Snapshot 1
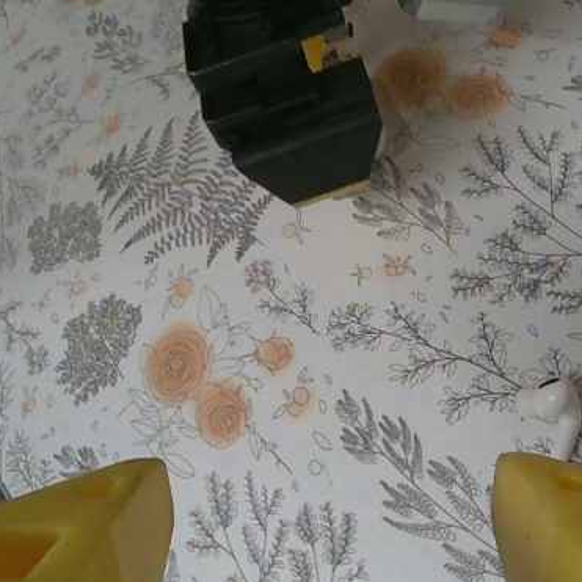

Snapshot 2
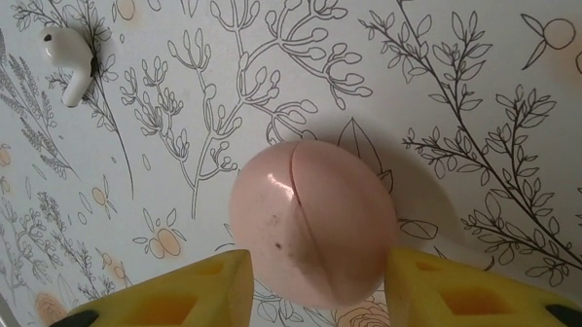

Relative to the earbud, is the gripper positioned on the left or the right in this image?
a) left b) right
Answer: b)
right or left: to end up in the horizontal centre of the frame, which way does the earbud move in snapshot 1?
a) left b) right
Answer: a)
